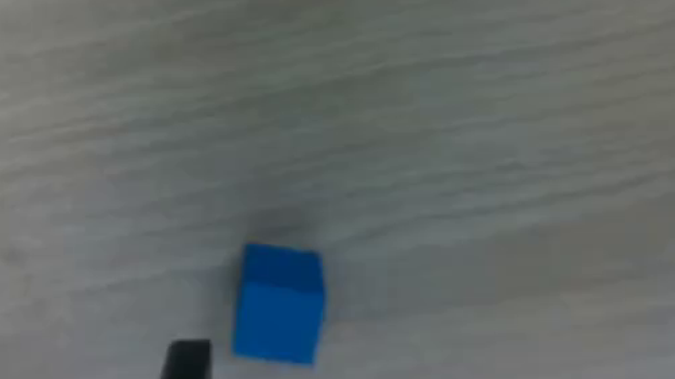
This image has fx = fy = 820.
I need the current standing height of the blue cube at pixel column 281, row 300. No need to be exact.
As it sits, the blue cube at pixel column 281, row 300 is 1 inch tall.
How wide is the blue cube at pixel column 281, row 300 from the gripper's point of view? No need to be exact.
The width across the blue cube at pixel column 281, row 300 works out to 1 inch.
